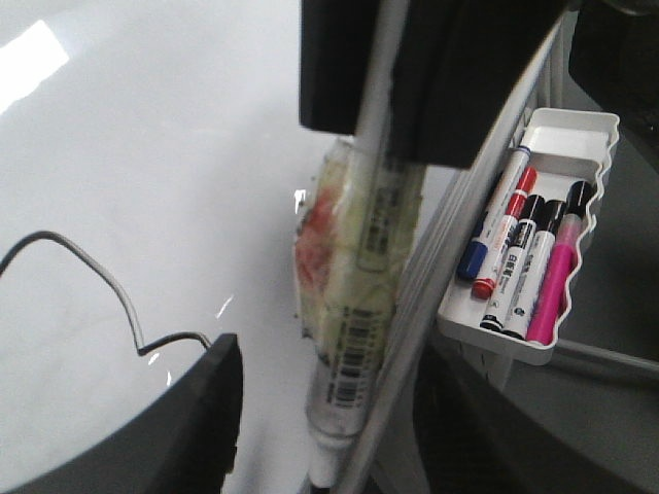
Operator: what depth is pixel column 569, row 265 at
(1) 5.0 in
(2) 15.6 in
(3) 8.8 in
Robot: (2) 15.6 in
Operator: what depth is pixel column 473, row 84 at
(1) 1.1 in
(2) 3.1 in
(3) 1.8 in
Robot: (2) 3.1 in
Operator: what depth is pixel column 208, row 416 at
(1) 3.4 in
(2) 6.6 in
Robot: (1) 3.4 in
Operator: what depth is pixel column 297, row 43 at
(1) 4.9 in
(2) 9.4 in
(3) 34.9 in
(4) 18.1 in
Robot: (2) 9.4 in
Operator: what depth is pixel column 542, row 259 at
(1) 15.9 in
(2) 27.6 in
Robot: (1) 15.9 in
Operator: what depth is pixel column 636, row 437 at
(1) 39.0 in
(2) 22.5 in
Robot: (1) 39.0 in
